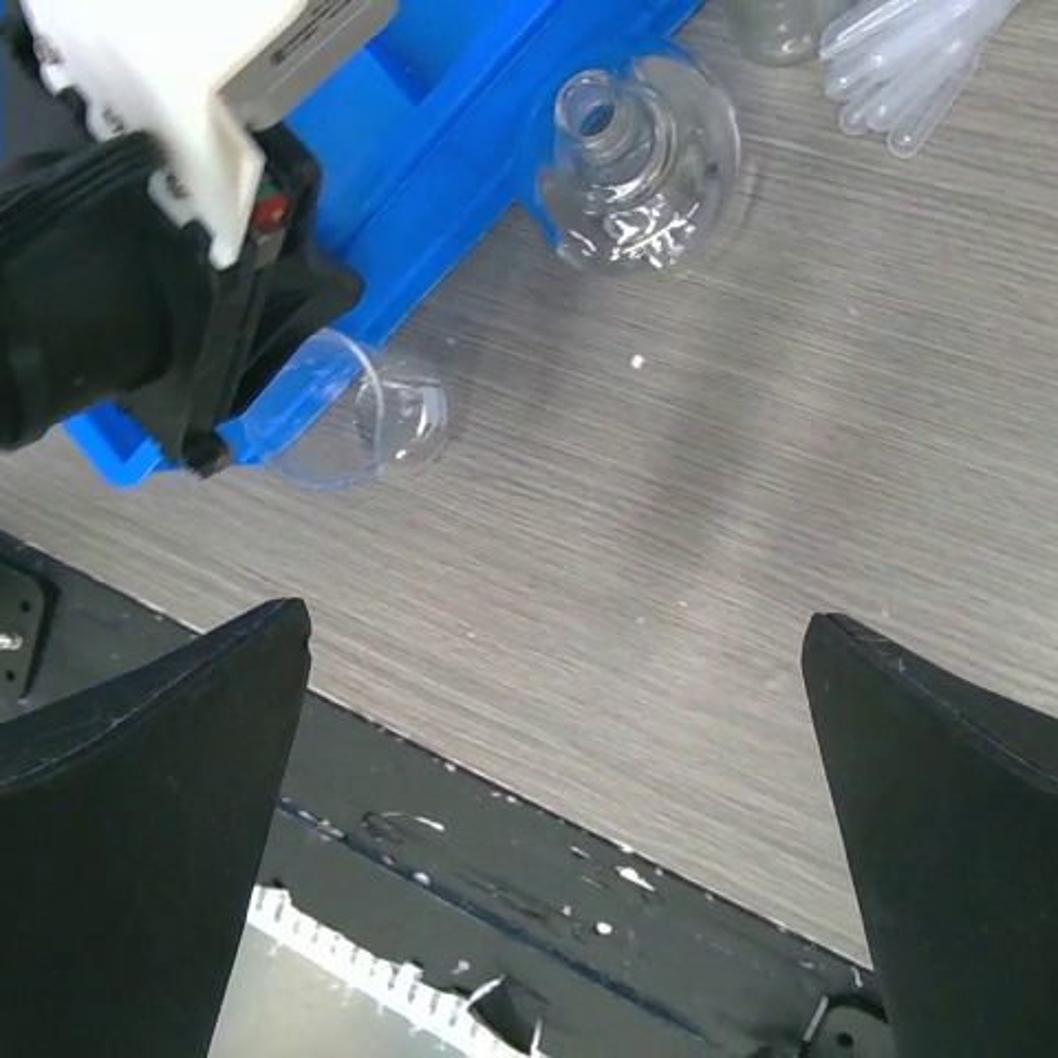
**What's the minimum gripper opening that fits around the glassware near (x=635, y=186)?**
Around 7.5 cm.

**Range to the blue bin near (x=415, y=126)?**
Around 26.7 cm.

